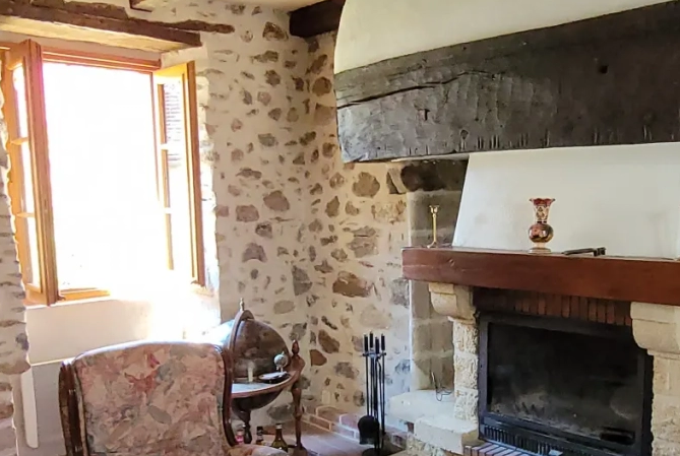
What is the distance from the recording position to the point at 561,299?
2.86m

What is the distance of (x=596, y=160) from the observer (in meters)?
2.80

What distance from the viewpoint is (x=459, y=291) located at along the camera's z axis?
10.5 ft

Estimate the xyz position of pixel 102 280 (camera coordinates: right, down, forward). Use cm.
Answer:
(-147, 33, 453)

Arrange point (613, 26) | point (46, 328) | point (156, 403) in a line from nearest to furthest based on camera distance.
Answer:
point (613, 26), point (156, 403), point (46, 328)

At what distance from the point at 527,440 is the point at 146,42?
3012 mm

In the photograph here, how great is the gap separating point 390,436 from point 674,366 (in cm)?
185

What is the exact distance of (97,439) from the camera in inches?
104

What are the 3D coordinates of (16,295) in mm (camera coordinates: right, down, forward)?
(-1569, 332, 3550)

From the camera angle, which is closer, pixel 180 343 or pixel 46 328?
pixel 180 343

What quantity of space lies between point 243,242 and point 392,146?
64.7 inches

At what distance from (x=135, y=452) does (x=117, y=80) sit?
2666mm

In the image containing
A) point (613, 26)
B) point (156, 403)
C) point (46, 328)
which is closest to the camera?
point (613, 26)

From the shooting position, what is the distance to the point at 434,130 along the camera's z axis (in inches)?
112

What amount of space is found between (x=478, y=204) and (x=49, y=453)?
2.77 metres

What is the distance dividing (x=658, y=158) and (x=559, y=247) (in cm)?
51

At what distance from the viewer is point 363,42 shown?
3.15m

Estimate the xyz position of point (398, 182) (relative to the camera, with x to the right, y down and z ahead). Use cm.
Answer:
(31, -23, 381)

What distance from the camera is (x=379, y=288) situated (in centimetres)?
419

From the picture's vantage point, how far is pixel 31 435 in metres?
3.95

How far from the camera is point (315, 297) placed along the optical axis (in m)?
4.64

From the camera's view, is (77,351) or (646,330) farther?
(77,351)

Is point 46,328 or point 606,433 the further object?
point 46,328
